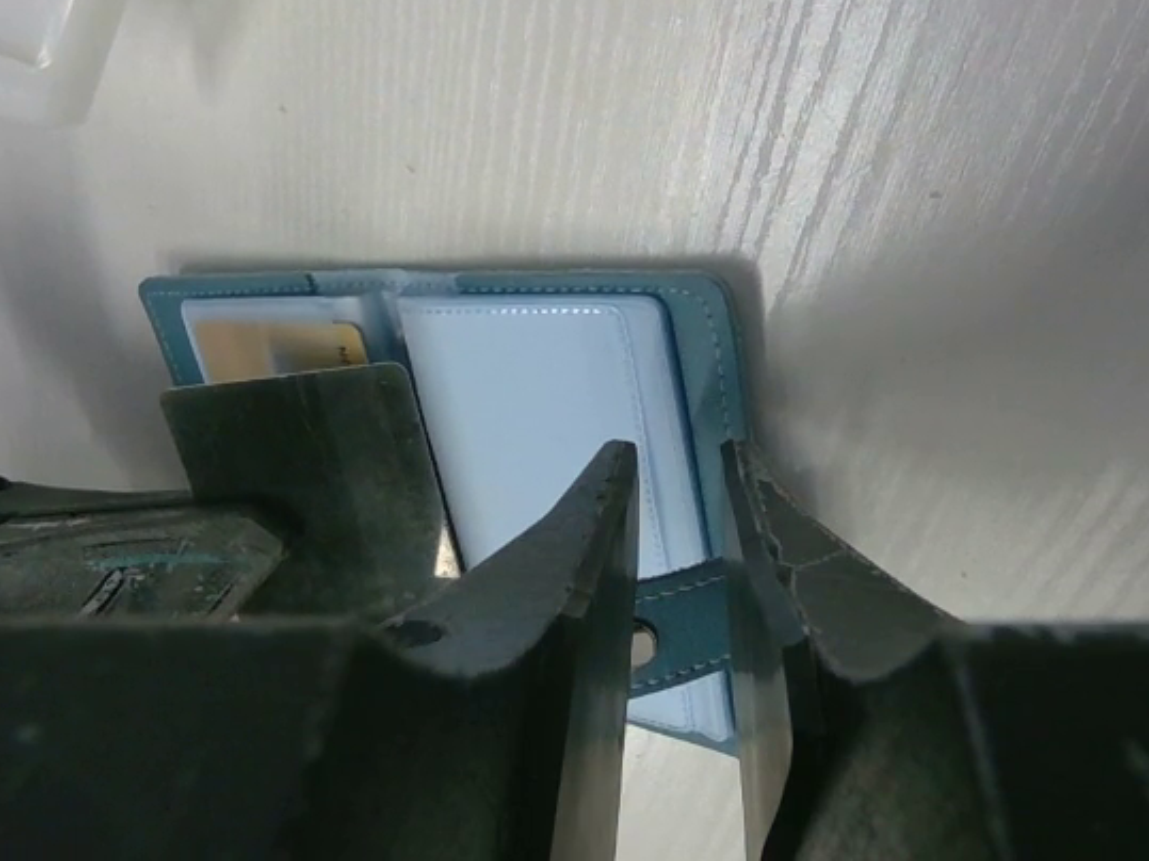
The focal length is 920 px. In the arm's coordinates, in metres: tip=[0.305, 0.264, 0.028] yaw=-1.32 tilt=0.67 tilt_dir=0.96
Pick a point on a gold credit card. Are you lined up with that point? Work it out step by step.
Gold credit card: pixel (248, 348)
Spot straight below the gripper: (714, 420)
Error right in the picture ~ -0.114 m
Error up in the picture ~ -0.007 m (as if seen from straight overhead; perspective puts the point's pixel above the landing spot)
Picture right, in the arm's axes = (cos(yaw), sin(yaw)) = (cos(-1.32), sin(-1.32)) = (0.248, -0.969)
Picture up, in the arm's axes = (-sin(yaw), cos(yaw)) = (0.969, 0.248)
Move = error right * picture right + error up * picture up = -0.114 * (0.248, -0.969) + (-0.007) * (0.969, 0.248) = (-0.035, 0.109) m
New position = tip + move = (0.305, 0.264) + (-0.035, 0.109) = (0.270, 0.373) m
Length of the move = sqrt((-0.035)**2 + 0.109**2) = 0.114 m
Lined up (within 0.02 m)? 0.114 >= 0.02, so no
